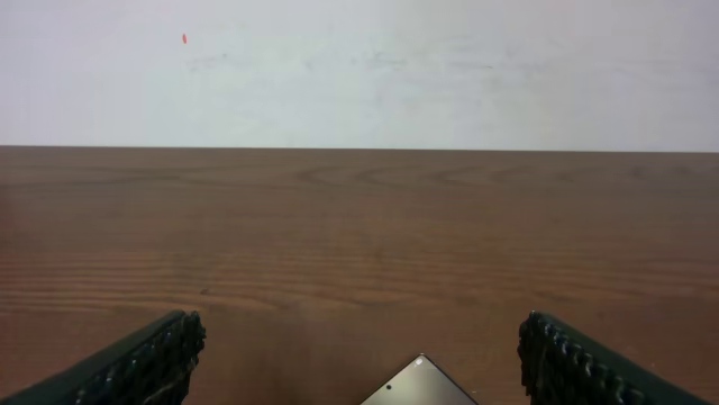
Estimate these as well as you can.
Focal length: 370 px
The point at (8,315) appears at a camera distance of 11.7 in.
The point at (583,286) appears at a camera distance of 14.0 in.
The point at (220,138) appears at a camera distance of 23.3 in.
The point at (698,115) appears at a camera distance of 25.6 in.
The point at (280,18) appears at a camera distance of 20.0 in.
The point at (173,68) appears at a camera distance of 20.9 in.
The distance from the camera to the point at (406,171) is 21.8 in.
